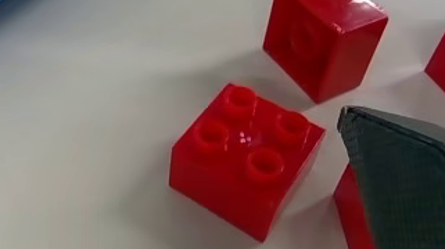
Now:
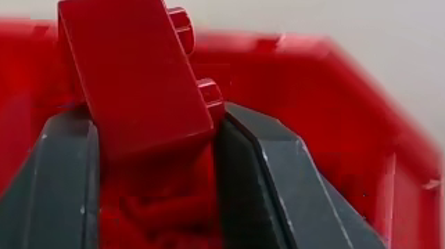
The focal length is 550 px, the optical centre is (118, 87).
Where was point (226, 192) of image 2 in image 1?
on the gripper
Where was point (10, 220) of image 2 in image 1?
on the gripper
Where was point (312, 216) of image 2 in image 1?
on the gripper
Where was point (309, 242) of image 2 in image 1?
on the gripper
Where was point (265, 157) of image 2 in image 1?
on the gripper
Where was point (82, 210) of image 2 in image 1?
on the gripper
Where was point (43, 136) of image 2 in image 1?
on the gripper
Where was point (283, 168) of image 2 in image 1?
on the gripper
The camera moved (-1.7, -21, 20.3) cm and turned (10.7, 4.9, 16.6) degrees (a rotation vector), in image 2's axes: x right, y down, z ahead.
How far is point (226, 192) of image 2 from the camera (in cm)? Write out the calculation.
Same point in image 1: it moves with the camera, so can't triangulate
Estimated depth ≈ 8.7 cm
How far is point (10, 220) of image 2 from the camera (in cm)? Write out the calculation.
Same point in image 1: it moves with the camera, so can't triangulate
Estimated depth ≈ 6.5 cm
